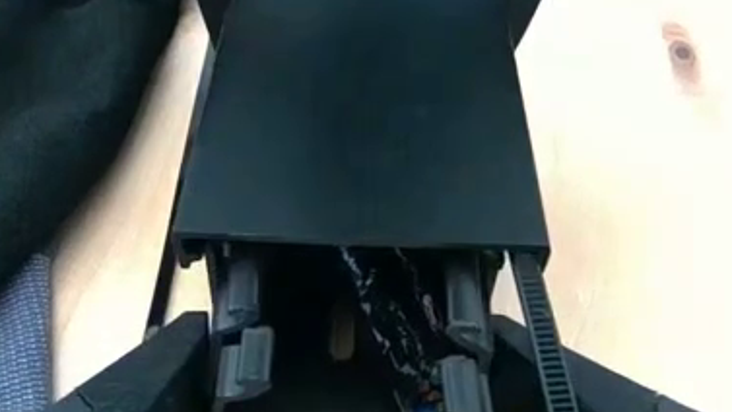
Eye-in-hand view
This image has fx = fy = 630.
depth to the point at (96, 105) (m): 0.156
the point at (391, 125) vs the point at (653, 282) farther: point at (653, 282)
the point at (167, 205) or the point at (404, 84) farther away: point at (167, 205)
distance from camera to the point at (591, 372) (m): 0.085
